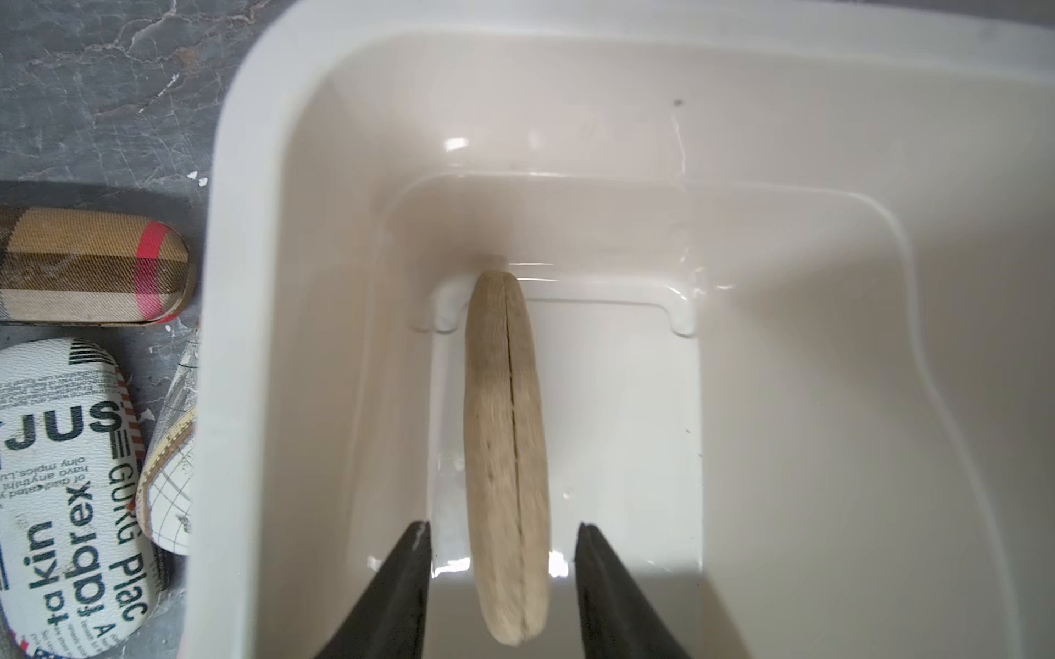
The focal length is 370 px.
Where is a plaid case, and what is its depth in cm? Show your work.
Location: (89, 266)
Edge pixels: (96, 212), (96, 323)
Size in pixels = 323 - 212 = 111 px
Physical size ≈ 5.6 cm
Distance from the camera = focal length · physical size / size in pixels = 370 · 5.6 / 111 = 18.7 cm
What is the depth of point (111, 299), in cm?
19.4
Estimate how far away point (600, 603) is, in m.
0.073
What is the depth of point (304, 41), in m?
0.071
